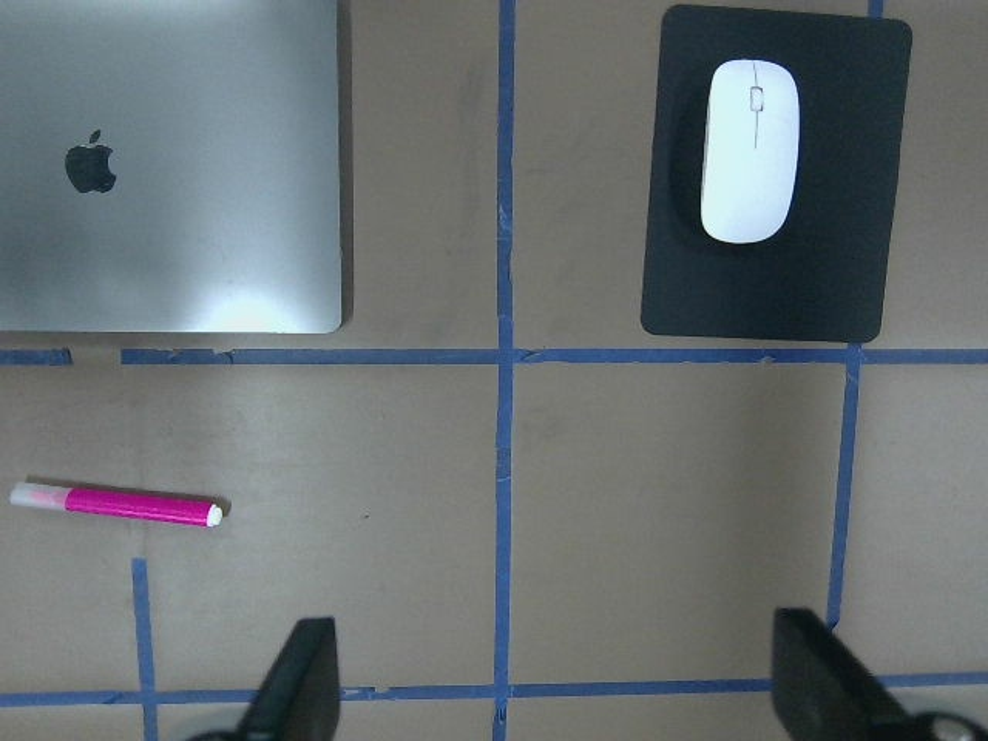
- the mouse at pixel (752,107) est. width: 5.8 cm.
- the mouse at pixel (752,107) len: 11.2 cm.
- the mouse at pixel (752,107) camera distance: 44.2 cm.
